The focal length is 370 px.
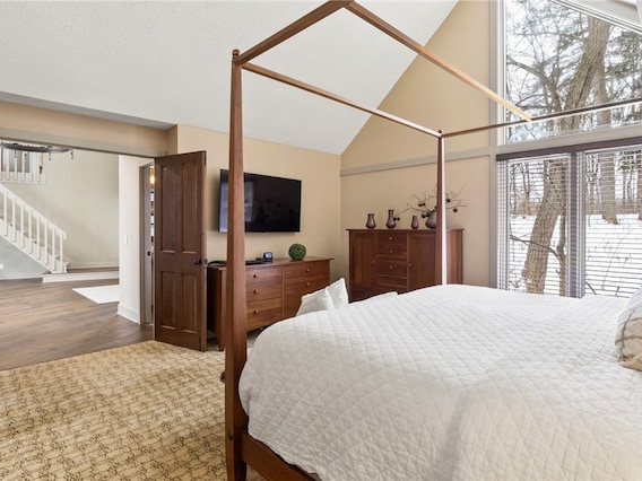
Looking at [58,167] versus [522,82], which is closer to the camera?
[522,82]

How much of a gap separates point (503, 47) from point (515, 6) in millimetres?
473

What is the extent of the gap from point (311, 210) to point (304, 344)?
3967 millimetres

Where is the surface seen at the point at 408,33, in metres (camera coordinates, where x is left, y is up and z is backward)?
(-1.05, 2.48, -4.40)

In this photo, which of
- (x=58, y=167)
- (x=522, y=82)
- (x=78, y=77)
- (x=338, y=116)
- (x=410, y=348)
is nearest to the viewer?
(x=410, y=348)

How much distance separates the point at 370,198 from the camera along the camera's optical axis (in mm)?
5351

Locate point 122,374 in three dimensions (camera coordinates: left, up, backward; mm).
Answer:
(1703, -1151, -3202)

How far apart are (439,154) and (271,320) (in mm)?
2560

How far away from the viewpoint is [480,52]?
425cm

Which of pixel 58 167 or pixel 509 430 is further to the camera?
pixel 58 167

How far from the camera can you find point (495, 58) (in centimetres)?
412

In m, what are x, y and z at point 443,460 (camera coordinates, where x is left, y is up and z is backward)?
(-0.35, -0.64, -1.06)

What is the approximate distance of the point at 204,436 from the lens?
2255mm

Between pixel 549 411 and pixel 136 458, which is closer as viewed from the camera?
pixel 549 411

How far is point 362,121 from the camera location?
210 inches

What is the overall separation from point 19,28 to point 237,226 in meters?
2.57

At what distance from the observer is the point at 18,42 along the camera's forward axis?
112 inches

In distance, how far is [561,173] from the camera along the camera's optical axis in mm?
3748

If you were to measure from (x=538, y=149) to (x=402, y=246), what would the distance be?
172 centimetres

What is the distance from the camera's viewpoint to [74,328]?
4609 millimetres

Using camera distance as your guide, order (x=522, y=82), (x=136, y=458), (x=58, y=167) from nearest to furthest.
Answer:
(x=136, y=458), (x=522, y=82), (x=58, y=167)

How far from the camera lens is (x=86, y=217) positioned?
30.3ft

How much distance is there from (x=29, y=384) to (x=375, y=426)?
3.13m
